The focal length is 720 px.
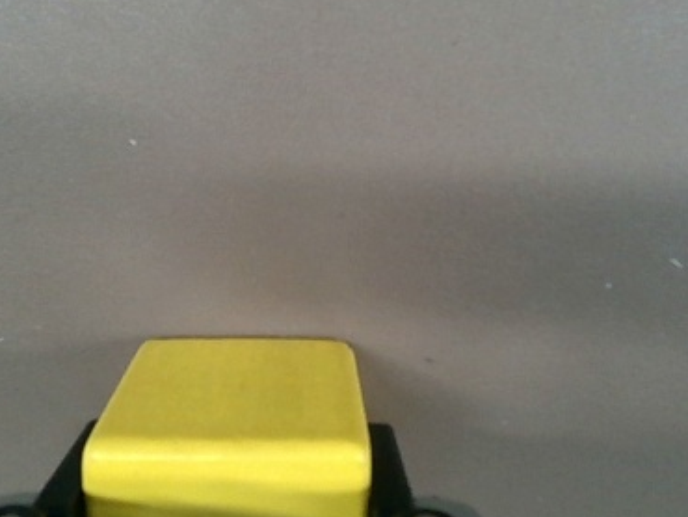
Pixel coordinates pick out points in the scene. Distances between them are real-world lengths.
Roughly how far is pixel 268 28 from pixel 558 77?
0.206 feet

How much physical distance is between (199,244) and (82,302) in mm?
32

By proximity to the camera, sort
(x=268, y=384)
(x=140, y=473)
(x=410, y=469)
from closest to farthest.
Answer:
1. (x=140, y=473)
2. (x=268, y=384)
3. (x=410, y=469)

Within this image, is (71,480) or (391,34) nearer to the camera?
(71,480)

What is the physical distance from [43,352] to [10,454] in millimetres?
30

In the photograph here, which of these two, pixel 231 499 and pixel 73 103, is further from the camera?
pixel 73 103

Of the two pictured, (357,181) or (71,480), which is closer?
(71,480)

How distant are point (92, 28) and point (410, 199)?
0.261 feet

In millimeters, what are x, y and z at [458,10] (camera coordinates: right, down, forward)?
(24, -53, 150)

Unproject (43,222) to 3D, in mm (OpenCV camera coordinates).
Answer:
(-70, -8, 162)

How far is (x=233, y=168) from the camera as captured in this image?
0.16 meters

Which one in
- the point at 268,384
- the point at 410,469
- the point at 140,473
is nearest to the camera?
the point at 140,473

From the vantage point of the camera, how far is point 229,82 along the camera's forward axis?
0.15 meters

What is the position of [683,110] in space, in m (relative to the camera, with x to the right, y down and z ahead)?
(0.072, -0.032, 0.156)

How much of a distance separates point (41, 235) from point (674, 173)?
0.14 metres

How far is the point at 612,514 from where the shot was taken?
182 millimetres

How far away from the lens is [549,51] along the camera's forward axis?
153 millimetres

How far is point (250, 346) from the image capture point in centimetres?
16.4

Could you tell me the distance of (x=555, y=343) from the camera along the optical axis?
0.559 ft

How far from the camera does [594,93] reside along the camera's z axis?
15.5cm

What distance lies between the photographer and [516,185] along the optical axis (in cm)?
16.1

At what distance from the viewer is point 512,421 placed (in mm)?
176

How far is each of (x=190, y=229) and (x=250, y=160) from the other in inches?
0.83
